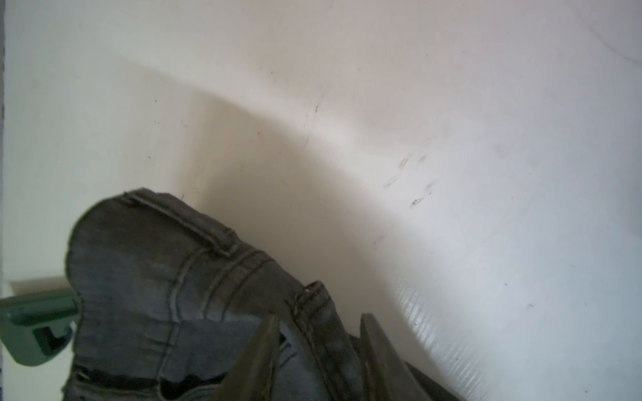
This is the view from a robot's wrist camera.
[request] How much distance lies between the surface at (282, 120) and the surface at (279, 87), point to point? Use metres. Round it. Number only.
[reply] 0.02
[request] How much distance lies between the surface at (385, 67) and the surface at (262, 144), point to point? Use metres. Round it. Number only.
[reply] 0.10
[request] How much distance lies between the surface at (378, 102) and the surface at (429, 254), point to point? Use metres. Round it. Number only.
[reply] 0.11
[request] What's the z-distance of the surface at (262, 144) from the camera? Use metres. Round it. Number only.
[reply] 0.16
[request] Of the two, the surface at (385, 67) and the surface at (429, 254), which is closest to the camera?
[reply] surface at (385, 67)
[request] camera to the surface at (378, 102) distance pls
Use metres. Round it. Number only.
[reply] 0.15
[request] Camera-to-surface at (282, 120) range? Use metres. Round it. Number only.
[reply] 0.16
